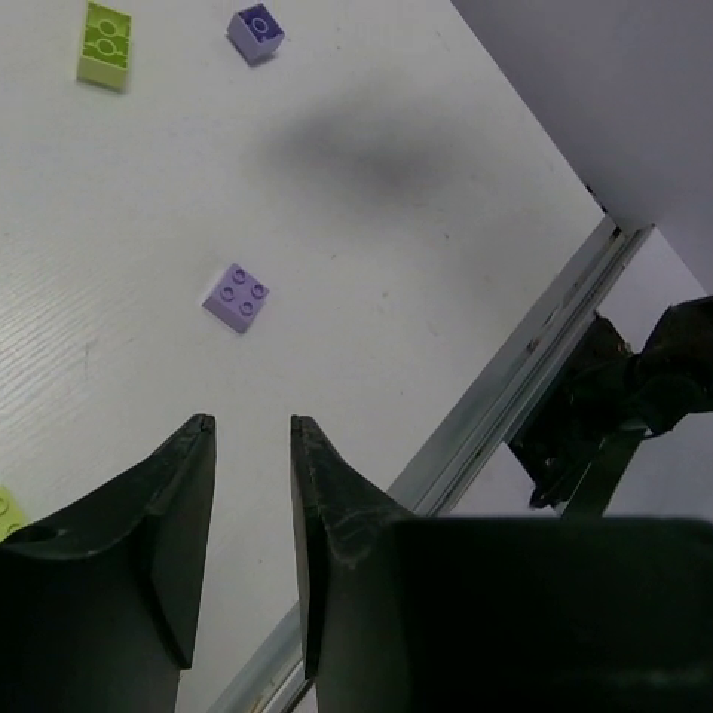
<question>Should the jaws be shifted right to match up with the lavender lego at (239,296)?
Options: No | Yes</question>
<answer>No</answer>
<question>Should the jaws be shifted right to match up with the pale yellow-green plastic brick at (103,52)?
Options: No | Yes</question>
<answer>No</answer>
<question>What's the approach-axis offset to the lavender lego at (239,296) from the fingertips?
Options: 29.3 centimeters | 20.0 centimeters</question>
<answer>20.0 centimeters</answer>
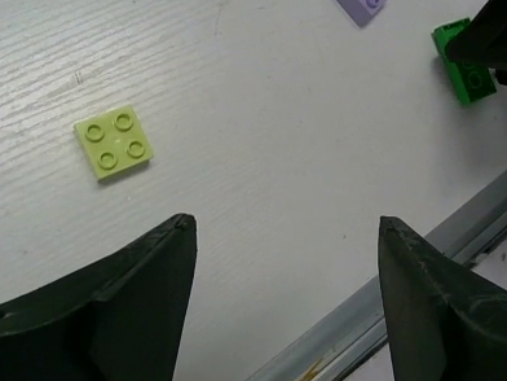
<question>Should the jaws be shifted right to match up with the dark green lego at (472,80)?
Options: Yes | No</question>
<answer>Yes</answer>
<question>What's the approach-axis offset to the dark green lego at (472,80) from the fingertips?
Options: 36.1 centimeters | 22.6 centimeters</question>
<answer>22.6 centimeters</answer>
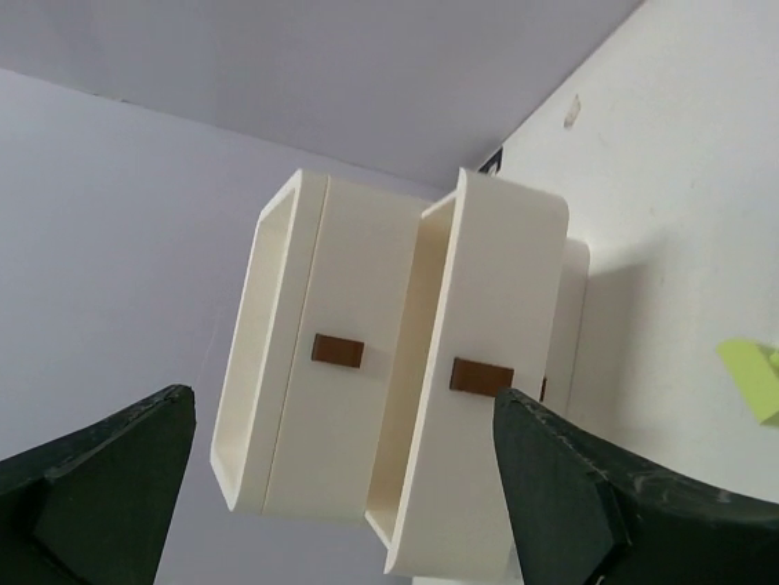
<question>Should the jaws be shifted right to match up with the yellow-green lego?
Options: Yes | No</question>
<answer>Yes</answer>
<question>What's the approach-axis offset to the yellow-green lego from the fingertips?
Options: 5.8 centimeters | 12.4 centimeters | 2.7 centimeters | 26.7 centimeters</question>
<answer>5.8 centimeters</answer>
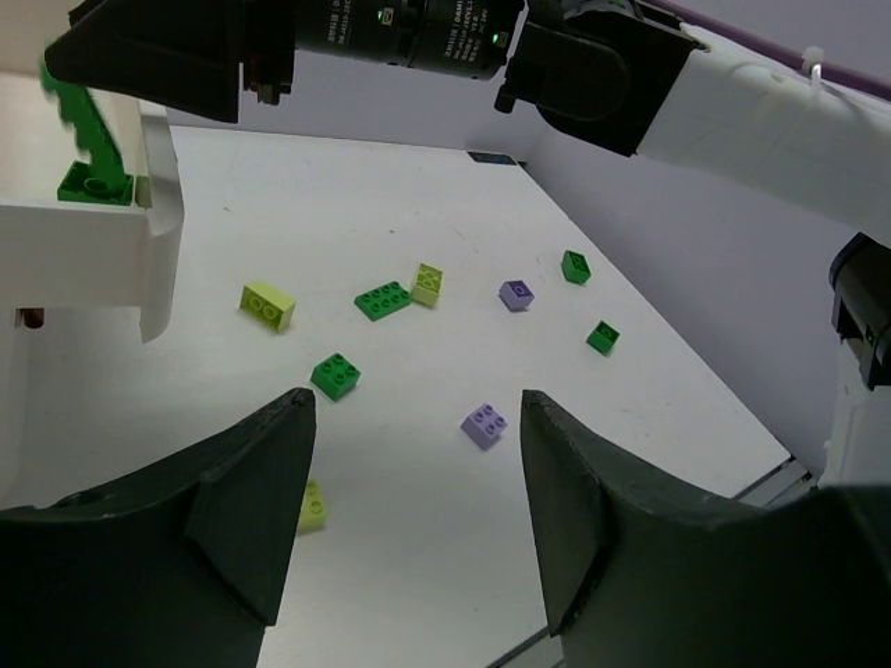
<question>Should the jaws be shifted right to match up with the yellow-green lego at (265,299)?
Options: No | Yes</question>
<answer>No</answer>
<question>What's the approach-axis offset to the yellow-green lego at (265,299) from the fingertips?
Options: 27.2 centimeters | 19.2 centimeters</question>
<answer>27.2 centimeters</answer>
